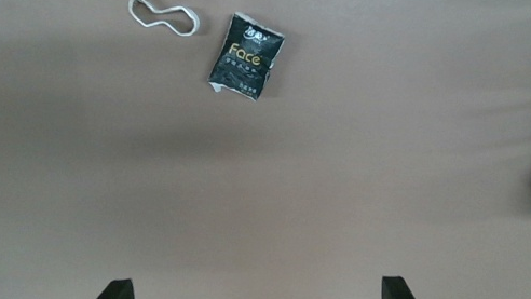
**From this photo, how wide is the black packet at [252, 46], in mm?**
Approximately 52 mm.

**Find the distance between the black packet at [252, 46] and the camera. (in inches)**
15.8 in from the camera.

